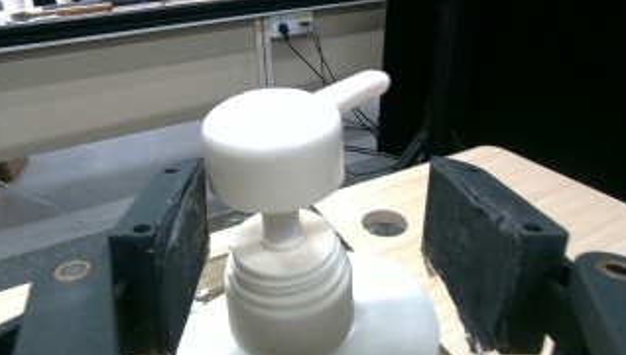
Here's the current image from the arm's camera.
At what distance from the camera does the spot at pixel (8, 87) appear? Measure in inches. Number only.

50.4

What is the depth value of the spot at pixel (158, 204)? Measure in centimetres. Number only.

7.8

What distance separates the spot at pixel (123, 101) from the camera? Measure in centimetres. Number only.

144.9

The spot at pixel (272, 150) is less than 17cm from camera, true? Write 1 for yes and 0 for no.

1

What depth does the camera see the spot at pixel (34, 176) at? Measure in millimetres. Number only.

1927

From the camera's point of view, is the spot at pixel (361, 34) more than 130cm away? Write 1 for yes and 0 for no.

1

